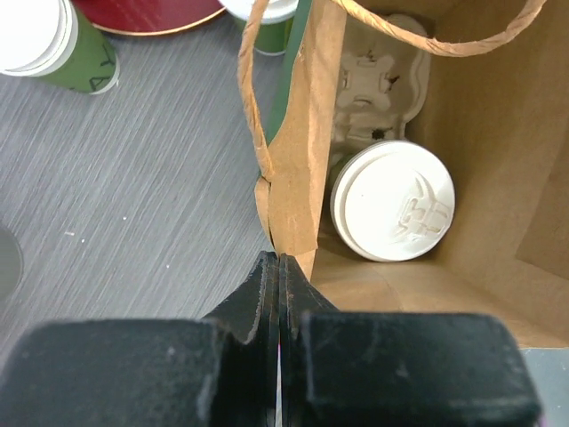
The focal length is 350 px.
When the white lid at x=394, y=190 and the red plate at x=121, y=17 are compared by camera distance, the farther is the red plate.
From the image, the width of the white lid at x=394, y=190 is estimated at 9.2 centimeters.
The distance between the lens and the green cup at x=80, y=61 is 30.8 centimeters.
